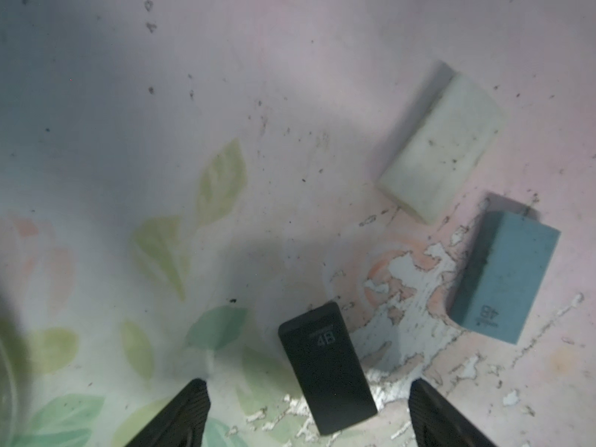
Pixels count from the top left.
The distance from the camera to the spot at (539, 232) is 9 centimeters.
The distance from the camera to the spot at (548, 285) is 10 centimeters.
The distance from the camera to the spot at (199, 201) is 10 centimeters.
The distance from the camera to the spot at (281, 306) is 10 centimeters.
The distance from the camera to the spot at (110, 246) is 10 centimeters.
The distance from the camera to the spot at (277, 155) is 10 centimeters.
